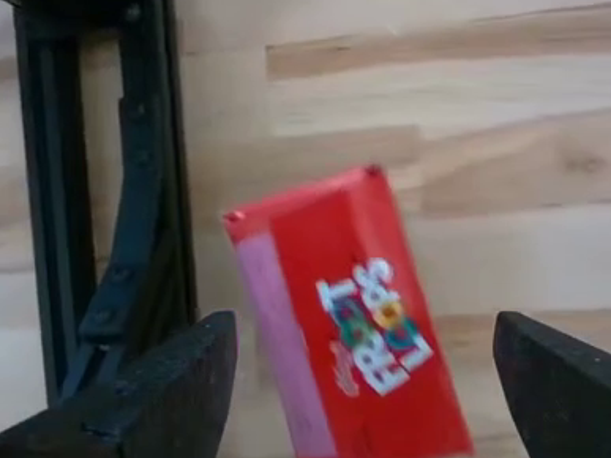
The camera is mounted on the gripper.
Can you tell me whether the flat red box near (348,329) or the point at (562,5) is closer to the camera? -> flat red box near (348,329)
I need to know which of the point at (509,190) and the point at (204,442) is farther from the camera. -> point at (509,190)
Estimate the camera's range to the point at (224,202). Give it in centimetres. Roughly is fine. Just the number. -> 26
